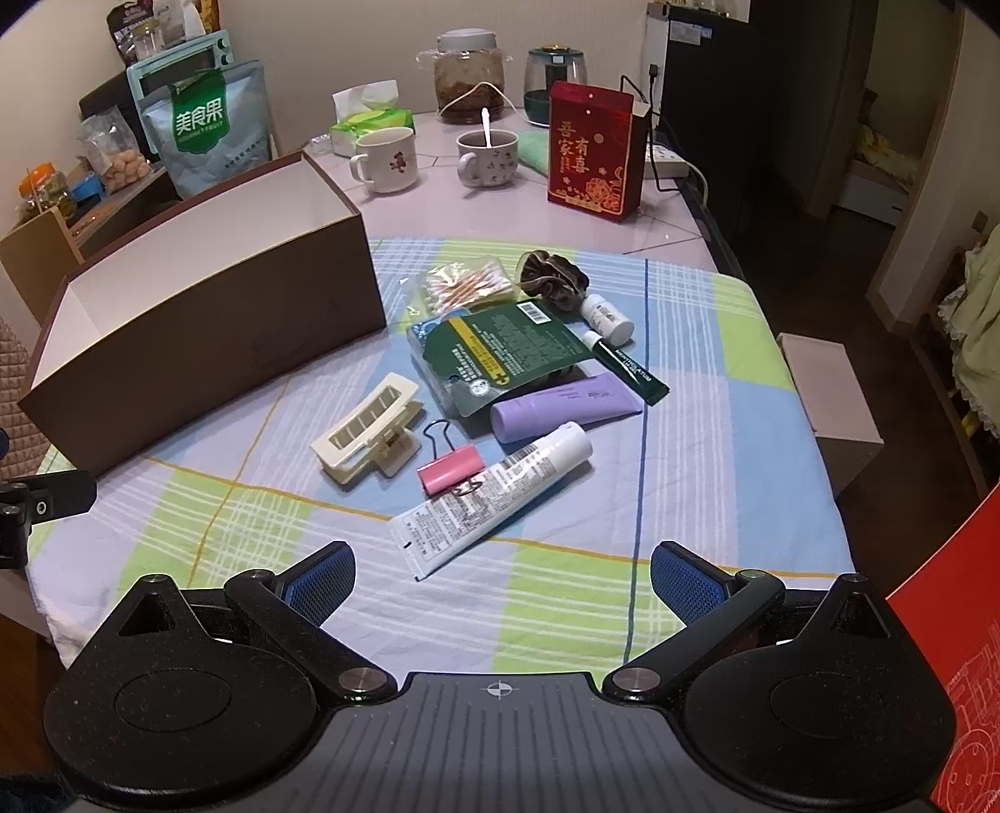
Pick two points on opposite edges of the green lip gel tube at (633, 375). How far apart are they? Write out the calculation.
Real size ~ 8.3 cm
Endpoints: (583, 335), (662, 398)
Size in the image = sqrt((662 - 583)**2 + (398 - 335)**2) = 101 px
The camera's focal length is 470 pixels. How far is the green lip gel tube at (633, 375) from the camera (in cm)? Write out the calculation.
Distance = focal length * real size / size in the image = 470 * 8.3 / 101 = 38.6 cm
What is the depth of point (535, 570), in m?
0.277
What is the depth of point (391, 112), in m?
0.707
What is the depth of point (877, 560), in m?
0.944
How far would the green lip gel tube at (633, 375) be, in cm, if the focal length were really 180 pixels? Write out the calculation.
Distance = focal length * real size / size in the image = 180 * 8.3 / 101 = 14.8 cm
